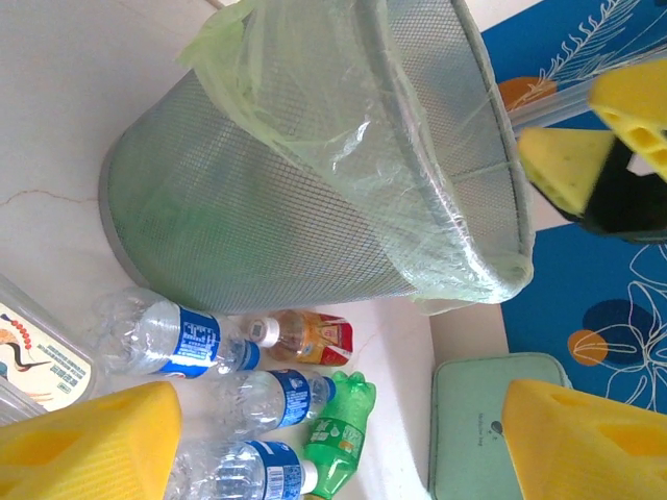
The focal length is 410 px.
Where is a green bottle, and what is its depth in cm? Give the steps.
Location: (335, 445)
Edge pixels: (312, 430), (363, 444)
Span in the image = sqrt((363 - 312)^2 + (444 - 430)^2) = 53 px
True span ≈ 5.9 cm
Distance = focal length * true span / span in the image = 410 * 5.9 / 53 = 45.6 cm
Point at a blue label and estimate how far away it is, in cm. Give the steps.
Location: (193, 356)
Edge pixels: (182, 375), (203, 316)
Span in the image = sqrt((203 - 182)^2 + (375 - 316)^2) = 63 px
True span ≈ 4.7 cm
Distance = focal length * true span / span in the image = 410 * 4.7 / 63 = 30.6 cm
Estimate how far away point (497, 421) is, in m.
0.661
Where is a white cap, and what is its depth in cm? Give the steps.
Location: (265, 328)
Edge pixels: (248, 332), (279, 332)
Span in the image = 279 - 248 = 31 px
True span ≈ 3.2 cm
Distance = focal length * true span / span in the image = 410 * 3.2 / 31 = 42.3 cm
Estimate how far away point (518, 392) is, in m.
0.086
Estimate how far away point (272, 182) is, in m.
0.225
